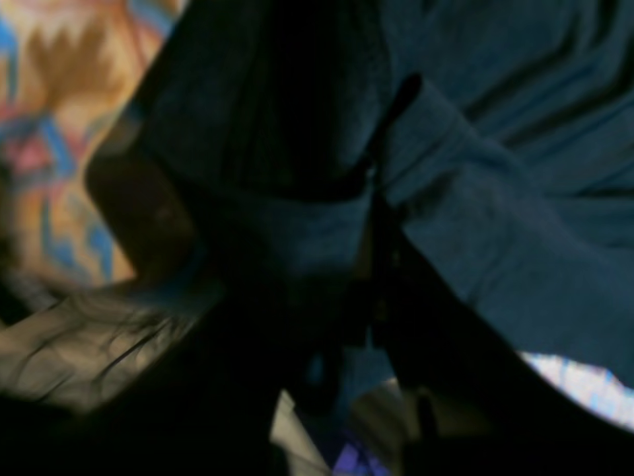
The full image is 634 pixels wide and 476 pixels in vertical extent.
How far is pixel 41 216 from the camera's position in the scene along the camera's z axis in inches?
3.24

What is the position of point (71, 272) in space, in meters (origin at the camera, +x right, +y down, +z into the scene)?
(-0.055, 0.008, 0.087)

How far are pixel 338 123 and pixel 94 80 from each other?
5.8 cm

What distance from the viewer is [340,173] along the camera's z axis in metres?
0.106

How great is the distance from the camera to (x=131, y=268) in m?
0.088

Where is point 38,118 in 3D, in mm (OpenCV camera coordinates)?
(-56, -24, 79)

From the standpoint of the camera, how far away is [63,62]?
3.10 inches

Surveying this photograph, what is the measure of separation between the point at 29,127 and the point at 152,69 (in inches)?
1.08

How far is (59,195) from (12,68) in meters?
0.025

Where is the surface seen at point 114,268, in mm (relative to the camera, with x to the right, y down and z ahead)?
(-47, 7, 89)

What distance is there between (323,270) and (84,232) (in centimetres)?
5.6

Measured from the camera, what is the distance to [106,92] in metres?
0.084

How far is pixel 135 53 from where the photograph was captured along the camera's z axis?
85 millimetres

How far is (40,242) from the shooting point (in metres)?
0.083

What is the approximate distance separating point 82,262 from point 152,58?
0.049m

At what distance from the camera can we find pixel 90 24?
0.080 metres

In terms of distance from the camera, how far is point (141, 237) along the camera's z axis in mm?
86

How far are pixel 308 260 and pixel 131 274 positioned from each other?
4.1 centimetres
